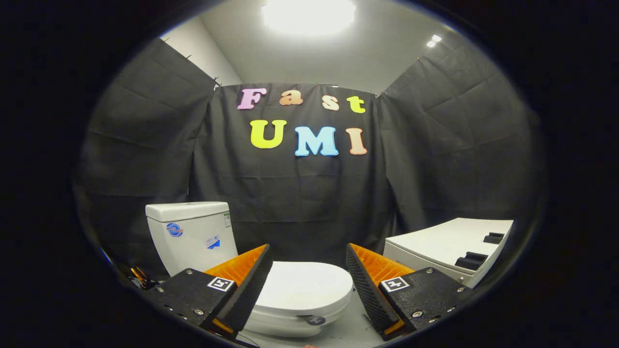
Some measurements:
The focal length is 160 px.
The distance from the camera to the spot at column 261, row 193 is 45.0 inches.
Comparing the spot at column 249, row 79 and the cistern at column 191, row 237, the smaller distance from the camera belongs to the cistern at column 191, row 237.
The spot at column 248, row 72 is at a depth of 77.3 inches.
